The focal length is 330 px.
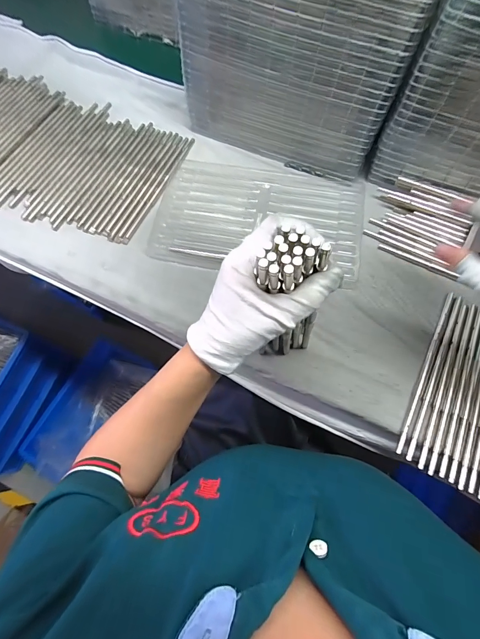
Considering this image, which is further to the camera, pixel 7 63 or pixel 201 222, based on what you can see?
pixel 7 63

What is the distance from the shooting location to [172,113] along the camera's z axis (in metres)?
0.558

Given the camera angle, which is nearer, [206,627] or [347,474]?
[206,627]

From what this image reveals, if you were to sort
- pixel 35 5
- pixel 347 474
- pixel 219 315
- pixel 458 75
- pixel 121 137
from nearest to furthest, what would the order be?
pixel 219 315 < pixel 347 474 < pixel 458 75 < pixel 121 137 < pixel 35 5

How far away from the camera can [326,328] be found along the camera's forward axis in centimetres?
40.8

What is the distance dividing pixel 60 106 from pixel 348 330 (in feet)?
1.903

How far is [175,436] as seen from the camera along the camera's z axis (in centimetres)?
30.9

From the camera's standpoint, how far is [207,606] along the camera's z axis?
14.1 centimetres

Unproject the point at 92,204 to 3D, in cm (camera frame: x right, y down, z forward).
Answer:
(-21.3, -16.7, 48.1)

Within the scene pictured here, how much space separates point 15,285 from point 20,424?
2.038ft

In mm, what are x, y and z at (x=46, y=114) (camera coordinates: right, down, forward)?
(-314, -333, 539)

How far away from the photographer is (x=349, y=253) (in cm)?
44.4

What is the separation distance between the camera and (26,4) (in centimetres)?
90.2

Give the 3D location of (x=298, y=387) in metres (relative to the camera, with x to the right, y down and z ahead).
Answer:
(0.068, 0.080, 0.388)

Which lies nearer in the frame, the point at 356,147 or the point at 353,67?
the point at 353,67

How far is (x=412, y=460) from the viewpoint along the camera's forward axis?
0.352m

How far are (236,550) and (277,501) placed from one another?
0.147 ft

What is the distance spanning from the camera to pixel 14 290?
131.9 centimetres

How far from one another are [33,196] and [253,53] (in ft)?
1.177

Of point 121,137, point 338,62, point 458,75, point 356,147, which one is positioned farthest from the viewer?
point 121,137

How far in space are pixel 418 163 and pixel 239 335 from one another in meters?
0.383

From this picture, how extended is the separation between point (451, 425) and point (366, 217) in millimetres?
287

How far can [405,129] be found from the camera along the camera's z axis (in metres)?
0.413
